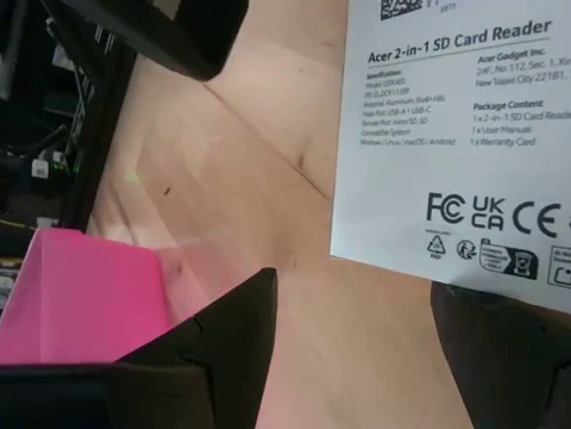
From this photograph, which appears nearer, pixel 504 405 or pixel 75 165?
pixel 504 405

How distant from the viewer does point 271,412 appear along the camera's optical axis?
0.157 meters

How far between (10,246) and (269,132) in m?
0.344

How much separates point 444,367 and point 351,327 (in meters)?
0.035

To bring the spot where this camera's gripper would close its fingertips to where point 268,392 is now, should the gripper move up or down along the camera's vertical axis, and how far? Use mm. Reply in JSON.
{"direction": "down", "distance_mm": 54}

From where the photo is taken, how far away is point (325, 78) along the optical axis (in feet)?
0.518

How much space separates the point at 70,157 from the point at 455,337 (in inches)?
16.43

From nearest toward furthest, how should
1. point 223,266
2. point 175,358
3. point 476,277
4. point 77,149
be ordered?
1. point 175,358
2. point 476,277
3. point 223,266
4. point 77,149

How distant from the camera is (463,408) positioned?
9.8cm

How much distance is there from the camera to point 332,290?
0.140 meters

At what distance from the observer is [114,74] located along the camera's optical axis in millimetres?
366

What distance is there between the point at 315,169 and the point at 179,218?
0.122 meters

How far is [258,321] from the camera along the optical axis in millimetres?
85

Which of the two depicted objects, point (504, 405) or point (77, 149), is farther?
point (77, 149)

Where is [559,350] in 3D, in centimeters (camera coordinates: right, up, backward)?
(4.4, -2.2, -5.8)

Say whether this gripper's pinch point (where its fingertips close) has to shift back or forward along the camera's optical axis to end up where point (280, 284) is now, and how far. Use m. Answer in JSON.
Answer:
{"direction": "forward", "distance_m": 0.056}

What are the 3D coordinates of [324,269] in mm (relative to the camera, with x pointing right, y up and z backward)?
(15, -21, -145)

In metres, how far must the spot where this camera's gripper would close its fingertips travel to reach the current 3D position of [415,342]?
0.026

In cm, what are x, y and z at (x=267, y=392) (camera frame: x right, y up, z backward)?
(-0.7, -7.4, -16.1)

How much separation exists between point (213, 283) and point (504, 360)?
158 millimetres

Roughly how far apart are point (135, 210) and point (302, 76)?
0.194 m

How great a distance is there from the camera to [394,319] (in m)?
0.118

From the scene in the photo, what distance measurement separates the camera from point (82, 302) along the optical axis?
0.771ft

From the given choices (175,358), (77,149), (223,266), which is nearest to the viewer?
(175,358)

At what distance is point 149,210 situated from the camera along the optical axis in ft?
0.942

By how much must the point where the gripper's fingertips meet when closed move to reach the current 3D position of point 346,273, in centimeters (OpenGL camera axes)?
(0.2, -0.1, -2.8)

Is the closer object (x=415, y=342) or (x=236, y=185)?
(x=415, y=342)
